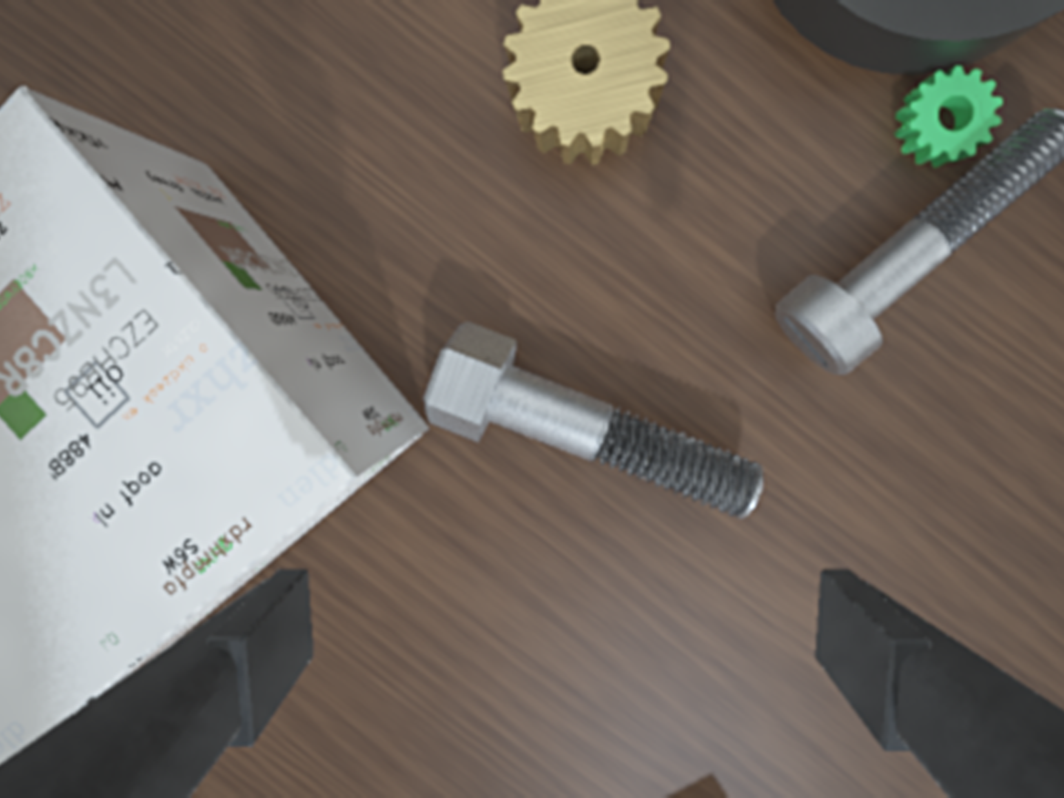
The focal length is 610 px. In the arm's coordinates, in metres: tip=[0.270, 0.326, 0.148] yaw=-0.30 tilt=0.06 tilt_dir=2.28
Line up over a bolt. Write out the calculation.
Bolt: at (579, 424)
Where the gripper would land: (571, 478)
Error right in the picture ≈ 0.003 m
Error up in the picture ≈ 0.024 m
Picture right, in the arm's axes = (cos(yaw), sin(yaw)) = (cos(-0.30), sin(-0.30)) = (0.955, -0.296)
Picture up, in the arm's axes = (-sin(yaw), cos(yaw)) = (0.296, 0.955)
Move = error right × picture right + error up × picture up = 0.003 × (0.955, -0.296) + 0.024 × (0.296, 0.955) = (0.010, 0.022) m
Target = tip + move = (0.270, 0.326) + (0.010, 0.022) = (0.280, 0.348) m
Length of the move = √(0.010² + 0.022²) = 0.024 m
Already lined up (within 0.02 m)? 0.024 ≥ 0.02, so no
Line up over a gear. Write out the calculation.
Gear: at (592, 96)
Where the gripper would land: (571, 478)
Error right in the picture ≈ 0.007 m
Error up in the picture ≈ 0.123 m
Picture right, in the arm's axes = (cos(yaw), sin(yaw)) = (cos(-0.30), sin(-0.30)) = (0.955, -0.296)
Picture up, in the arm's axes = (-sin(yaw), cos(yaw)) = (0.296, 0.955)
Move = error right × picture right + error up × picture up = 0.007 × (0.955, -0.296) + 0.123 × (0.296, 0.955) = (0.043, 0.115) m
Target = tip + move = (0.270, 0.326) + (0.043, 0.115) = (0.313, 0.441) m
Length of the move = √(0.043² + 0.115²) = 0.123 m
Already lined up (within 0.02 m)? 0.123 ≥ 0.02, so no
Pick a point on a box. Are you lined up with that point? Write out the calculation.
Box: at (65, 437)
Where the gripper would land: (571, 478)
Error right in the picture ≈ -0.124 m
Error up in the picture ≈ 0.029 m
Picture right, in the arm's axes = (cos(yaw), sin(yaw)) = (cos(-0.30), sin(-0.30)) = (0.955, -0.296)
Picture up, in the arm's axes = (-sin(yaw), cos(yaw)) = (0.296, 0.955)
Move = error right × picture right + error up × picture up = -0.124 × (0.955, -0.296) + 0.029 × (0.296, 0.955) = (-0.110, 0.064) m
Target = tip + move = (0.270, 0.326) + (-0.110, 0.064) = (0.160, 0.390) m
Length of the move = √((-0.110)² + 0.064²) = 0.127 m
Lined up (within 0.02 m)? 0.127 ≥ 0.02, so no
